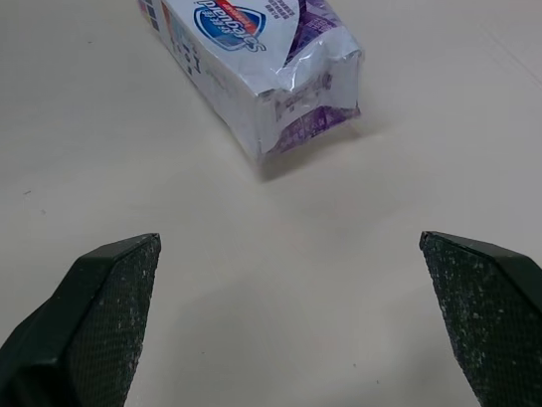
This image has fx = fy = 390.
Operator: Tell me how far into the scene the surface at x=111, y=249 sits, measured from the camera. (Unit: centimeters) No need to be exact. Number only.
Robot: 8
Operator: Tell me how far into the scene the surface at x=260, y=135 sits, measured from the camera. (Unit: centimeters) No need to be exact. Number only.
Robot: 16
Operator: Tell me how far into the scene the surface at x=313, y=152 sits, measured from the camera. (Unit: centimeters) No need to be exact. Number only.
Robot: 19
Operator: Tell me how far into the scene the surface at x=311, y=350 sits, measured from the camera. (Unit: centimeters) No need to be exact. Number only.
Robot: 13
Operator: Tell me how far into the scene the surface at x=213, y=222 sits, measured from the camera. (Unit: centimeters) No need to be exact. Number only.
Robot: 16
Operator: Tell me how far into the scene the surface at x=301, y=2 sits, measured from the camera. (Unit: centimeters) No need to be exact. Number only.
Robot: 18
Operator: Guess how far the surface at x=336, y=358 is from the lens. (Unit: centimeters) No need to be exact. Number only.
Robot: 12
Operator: How much is the distance from the surface at x=111, y=249 to the surface at x=313, y=152, in centimeters? No need to be exact. Number only.
Robot: 12
